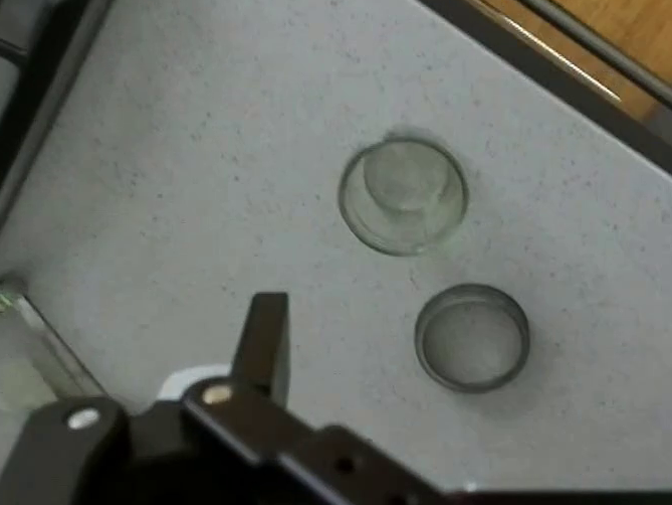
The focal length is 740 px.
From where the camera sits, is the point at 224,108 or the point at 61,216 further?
the point at 61,216

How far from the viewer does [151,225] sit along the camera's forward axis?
57.6 centimetres

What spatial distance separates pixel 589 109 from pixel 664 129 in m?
0.11

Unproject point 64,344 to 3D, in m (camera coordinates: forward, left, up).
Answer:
(0.626, 0.228, -0.077)

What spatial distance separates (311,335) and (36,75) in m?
0.28

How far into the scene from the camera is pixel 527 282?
21.85 inches

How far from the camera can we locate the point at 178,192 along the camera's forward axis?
563 millimetres

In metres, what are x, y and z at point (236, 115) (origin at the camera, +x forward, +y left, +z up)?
(0.535, 0.072, 0.100)

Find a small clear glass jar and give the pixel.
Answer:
[404,195]

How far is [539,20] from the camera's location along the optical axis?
553 millimetres

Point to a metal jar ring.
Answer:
(472, 292)

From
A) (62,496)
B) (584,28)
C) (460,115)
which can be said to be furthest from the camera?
(584,28)

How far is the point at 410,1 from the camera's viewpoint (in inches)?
19.40

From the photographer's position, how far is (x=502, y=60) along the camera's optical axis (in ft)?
1.73

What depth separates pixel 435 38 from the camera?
499mm

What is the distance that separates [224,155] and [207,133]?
0.02 metres

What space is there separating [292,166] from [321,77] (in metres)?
0.07

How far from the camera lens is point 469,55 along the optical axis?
0.50 meters
